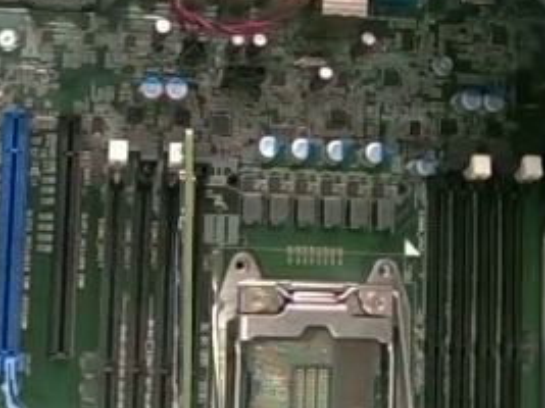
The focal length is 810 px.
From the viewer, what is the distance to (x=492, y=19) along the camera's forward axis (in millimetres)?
341

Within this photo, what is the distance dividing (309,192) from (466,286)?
7.1 centimetres

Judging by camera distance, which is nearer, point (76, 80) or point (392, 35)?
point (76, 80)

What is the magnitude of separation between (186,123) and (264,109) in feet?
0.101

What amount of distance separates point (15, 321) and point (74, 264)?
0.100 feet

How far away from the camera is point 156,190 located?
0.303 meters

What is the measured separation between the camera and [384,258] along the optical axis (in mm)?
322

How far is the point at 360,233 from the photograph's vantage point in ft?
1.052

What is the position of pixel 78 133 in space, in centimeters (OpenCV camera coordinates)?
(-7.2, -2.6, 29.3)

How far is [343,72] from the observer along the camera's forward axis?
32.5 centimetres

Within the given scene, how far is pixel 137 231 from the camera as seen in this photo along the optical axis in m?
0.300

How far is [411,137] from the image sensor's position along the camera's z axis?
329 millimetres

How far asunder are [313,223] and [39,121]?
11.2 centimetres

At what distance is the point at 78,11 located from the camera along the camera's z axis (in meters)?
0.305

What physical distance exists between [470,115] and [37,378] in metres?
0.198

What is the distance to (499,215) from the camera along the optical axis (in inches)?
13.05

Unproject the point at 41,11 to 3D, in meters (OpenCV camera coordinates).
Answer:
(-0.089, -0.075, 0.302)

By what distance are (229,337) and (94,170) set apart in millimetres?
81

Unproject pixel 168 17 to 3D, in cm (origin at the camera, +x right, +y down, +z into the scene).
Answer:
(-4.1, -7.2, 31.1)

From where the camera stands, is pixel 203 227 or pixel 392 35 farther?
pixel 392 35
